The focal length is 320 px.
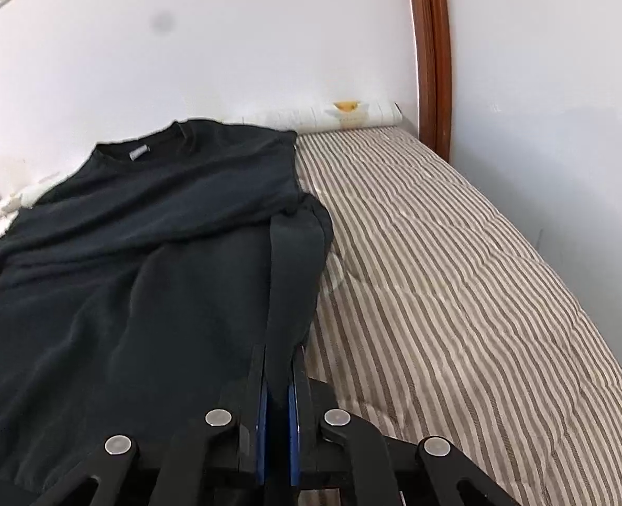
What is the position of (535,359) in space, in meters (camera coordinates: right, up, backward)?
(0.166, -0.072, -0.189)

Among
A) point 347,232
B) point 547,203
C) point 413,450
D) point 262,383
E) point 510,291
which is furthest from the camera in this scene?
point 547,203

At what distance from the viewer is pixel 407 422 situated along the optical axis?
16.9 centimetres

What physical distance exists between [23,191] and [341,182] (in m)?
0.69

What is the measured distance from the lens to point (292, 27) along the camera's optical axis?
1.609 ft

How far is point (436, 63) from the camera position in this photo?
52.2cm

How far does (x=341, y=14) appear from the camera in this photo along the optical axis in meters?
0.48

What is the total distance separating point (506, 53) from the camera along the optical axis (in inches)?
13.93

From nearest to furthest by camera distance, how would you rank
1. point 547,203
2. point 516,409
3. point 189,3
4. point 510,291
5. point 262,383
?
point 262,383 → point 516,409 → point 510,291 → point 547,203 → point 189,3

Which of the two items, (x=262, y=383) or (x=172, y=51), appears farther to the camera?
(x=172, y=51)

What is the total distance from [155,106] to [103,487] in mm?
640

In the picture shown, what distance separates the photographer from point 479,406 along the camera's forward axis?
0.17 m

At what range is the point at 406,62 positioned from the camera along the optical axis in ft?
1.82

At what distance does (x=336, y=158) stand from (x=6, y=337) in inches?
18.21

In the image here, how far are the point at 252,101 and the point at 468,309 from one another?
0.52 metres

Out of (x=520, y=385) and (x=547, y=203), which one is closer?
(x=520, y=385)

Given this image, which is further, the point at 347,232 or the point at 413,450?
the point at 347,232

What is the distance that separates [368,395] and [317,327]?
0.210 ft

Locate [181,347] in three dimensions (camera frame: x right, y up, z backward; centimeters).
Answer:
(-9.3, -6.8, -21.8)

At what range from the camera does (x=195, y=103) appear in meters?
0.55

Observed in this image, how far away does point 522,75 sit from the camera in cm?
34.1

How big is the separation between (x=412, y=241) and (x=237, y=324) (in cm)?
17.4

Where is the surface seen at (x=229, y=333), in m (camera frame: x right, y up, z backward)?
(-0.058, -0.058, -0.227)
